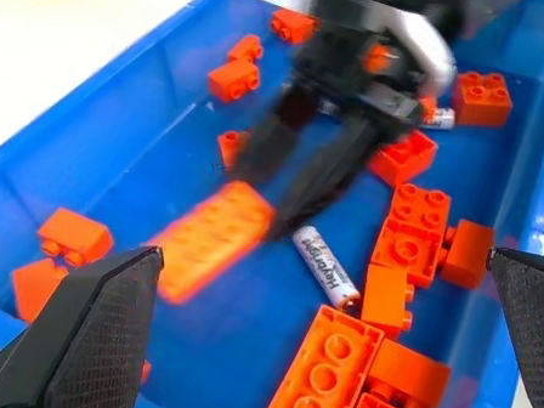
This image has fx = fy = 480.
**Question:** what depth is point (194, 230) at
Round it.
**Answer:** The depth of point (194, 230) is 8 inches.

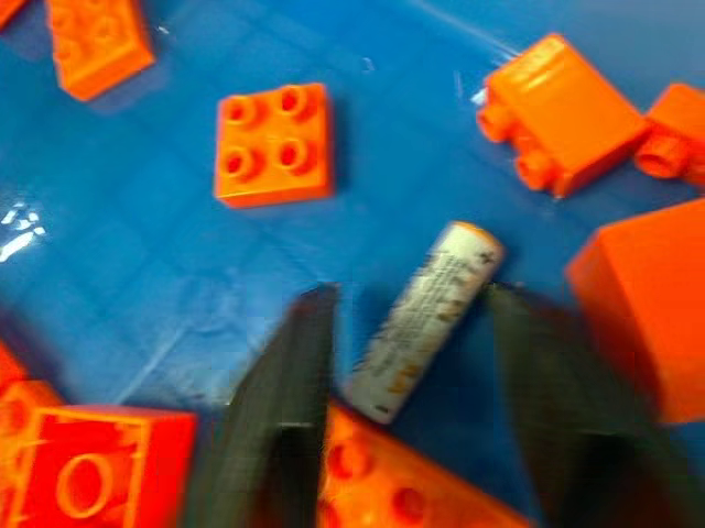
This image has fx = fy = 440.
**Question:** what depth is point (219, 369) at
Round it.
**Answer:** The depth of point (219, 369) is 5 inches.

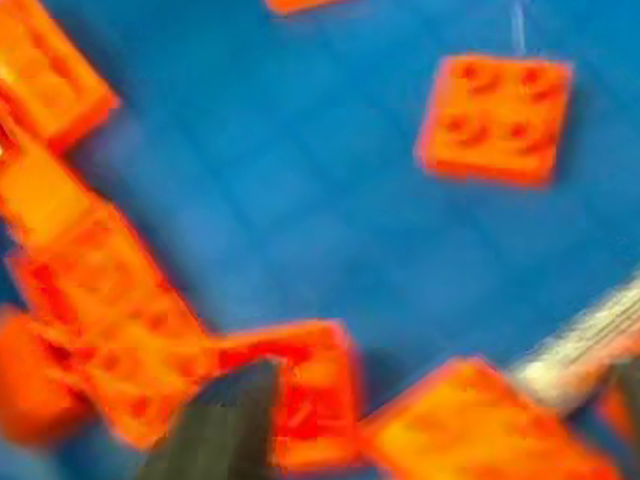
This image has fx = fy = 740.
**Question:** what depth is point (336, 406) at
Round it.
**Answer:** The depth of point (336, 406) is 6 inches.

